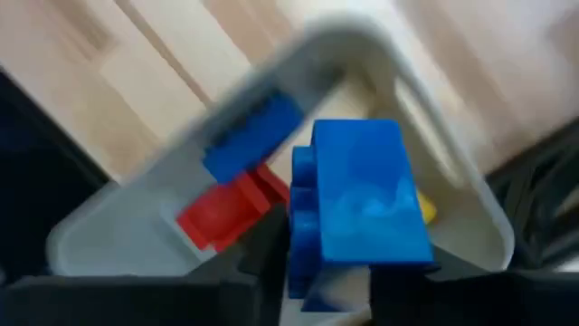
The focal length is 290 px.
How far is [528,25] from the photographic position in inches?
6.81

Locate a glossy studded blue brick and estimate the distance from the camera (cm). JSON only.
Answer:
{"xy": [357, 195], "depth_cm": 6.3}

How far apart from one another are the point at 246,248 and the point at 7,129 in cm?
26.1

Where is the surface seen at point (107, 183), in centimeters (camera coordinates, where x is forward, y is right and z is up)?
(23.4, -15.2, -1.5)

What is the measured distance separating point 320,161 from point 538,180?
0.17 m

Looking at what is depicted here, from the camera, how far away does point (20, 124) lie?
8.68 inches

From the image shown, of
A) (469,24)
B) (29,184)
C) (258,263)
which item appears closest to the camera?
(258,263)

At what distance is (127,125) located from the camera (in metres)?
0.22

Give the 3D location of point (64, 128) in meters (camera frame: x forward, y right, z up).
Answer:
(0.223, -0.178, 0.028)

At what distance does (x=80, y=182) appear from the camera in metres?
0.23

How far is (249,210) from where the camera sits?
0.18 m

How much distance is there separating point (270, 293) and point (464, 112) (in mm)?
180

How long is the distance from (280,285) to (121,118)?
7.58 inches

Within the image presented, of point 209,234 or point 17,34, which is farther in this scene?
point 17,34

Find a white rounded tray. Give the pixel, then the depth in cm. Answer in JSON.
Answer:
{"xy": [452, 172], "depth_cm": 20.1}

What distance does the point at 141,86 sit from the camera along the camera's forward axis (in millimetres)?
207

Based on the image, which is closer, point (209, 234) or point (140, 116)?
point (209, 234)

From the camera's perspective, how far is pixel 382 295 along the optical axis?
0.07m

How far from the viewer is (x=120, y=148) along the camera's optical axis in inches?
8.81
